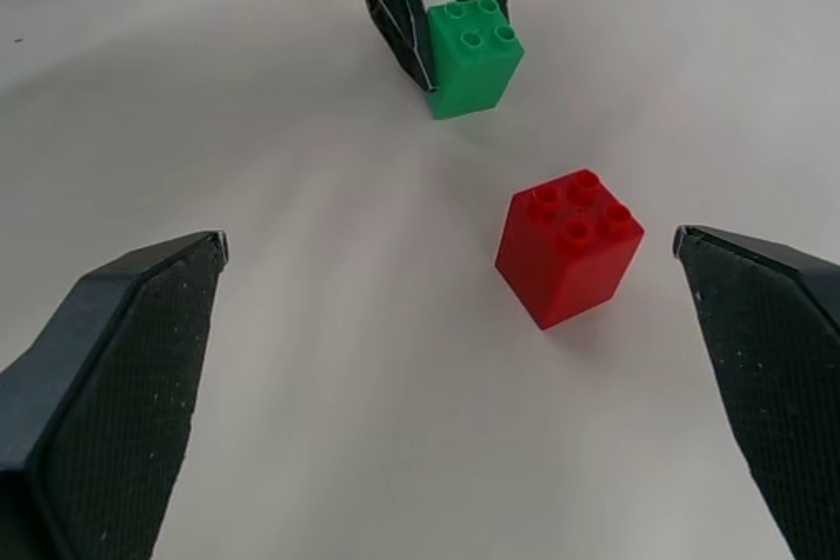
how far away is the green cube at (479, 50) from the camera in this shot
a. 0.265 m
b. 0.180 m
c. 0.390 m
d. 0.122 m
a
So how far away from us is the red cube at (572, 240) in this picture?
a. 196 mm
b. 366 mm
a
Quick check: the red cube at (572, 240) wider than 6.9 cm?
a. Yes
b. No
b
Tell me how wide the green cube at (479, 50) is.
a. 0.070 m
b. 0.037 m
b
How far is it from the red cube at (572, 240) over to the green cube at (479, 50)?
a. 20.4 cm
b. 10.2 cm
b
